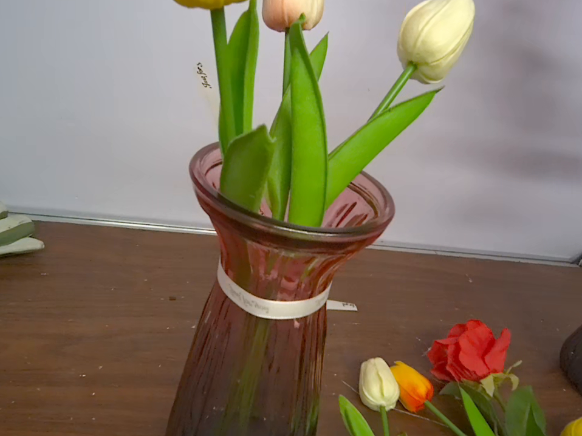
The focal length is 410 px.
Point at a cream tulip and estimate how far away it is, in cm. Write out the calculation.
Pixel: (437, 25)
Endpoints: (405, 16), (464, 46)
Size in the image = √((464 - 405)² + (46 - 16)²) = 66 px
Real size ≈ 3.4 cm
Depth = focal length · real size / size in the image = 410 · 3.4 / 66 = 21.1 cm
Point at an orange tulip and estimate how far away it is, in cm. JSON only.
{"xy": [417, 392], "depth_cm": 37.6}
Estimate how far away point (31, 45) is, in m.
0.438
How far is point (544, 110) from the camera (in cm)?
58.7
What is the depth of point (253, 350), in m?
0.210
